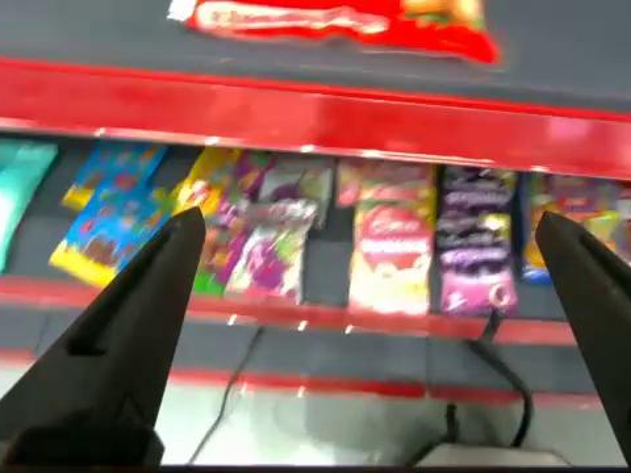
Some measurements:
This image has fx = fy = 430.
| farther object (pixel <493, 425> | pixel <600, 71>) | Pixel <493, 425>. |
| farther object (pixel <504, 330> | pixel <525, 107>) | Pixel <504, 330>. |
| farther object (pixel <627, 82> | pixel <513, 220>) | Pixel <513, 220>. |
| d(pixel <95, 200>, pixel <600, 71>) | 0.619 m. |
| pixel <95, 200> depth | 0.634 m. |
